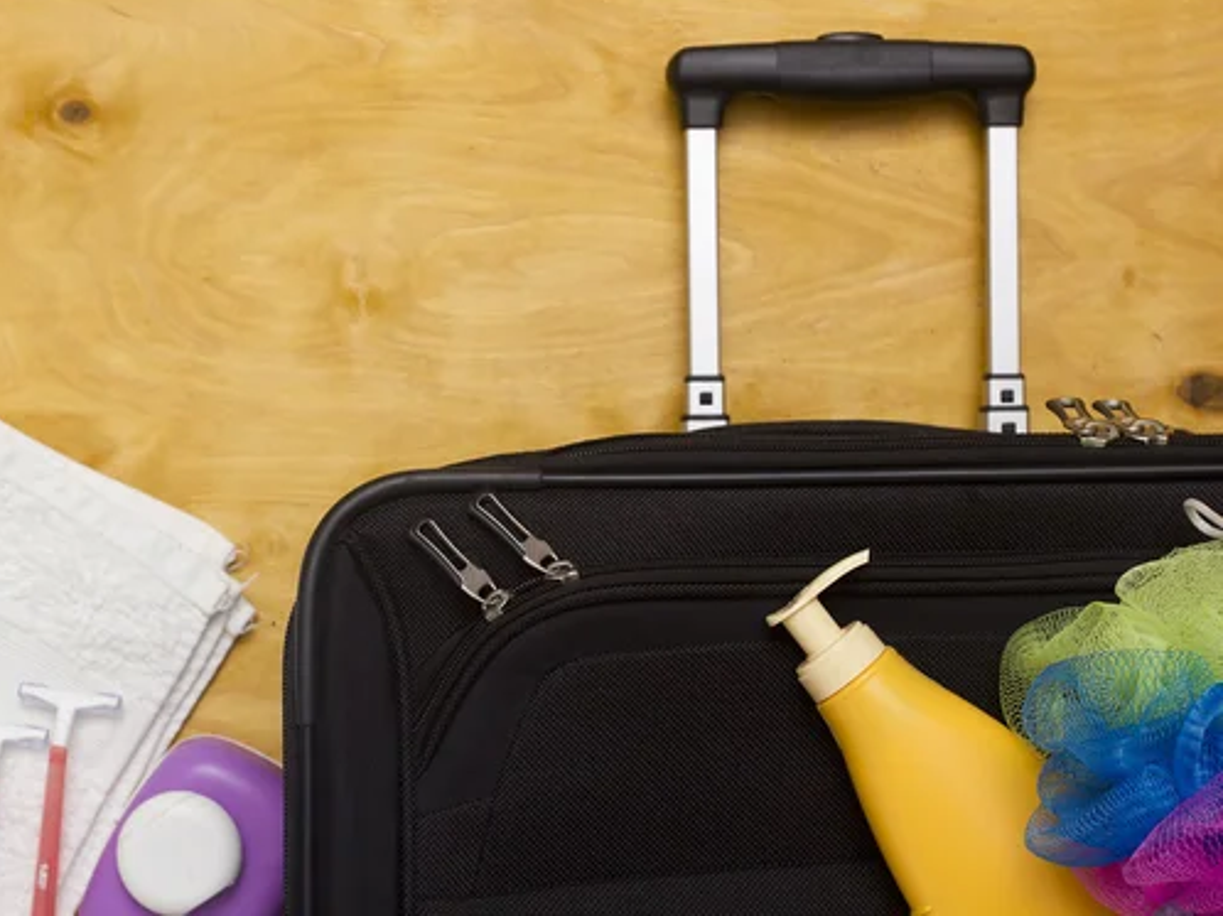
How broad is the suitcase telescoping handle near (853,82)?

13.6 cm

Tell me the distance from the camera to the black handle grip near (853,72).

82.8 cm

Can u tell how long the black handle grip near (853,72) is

14.9 cm

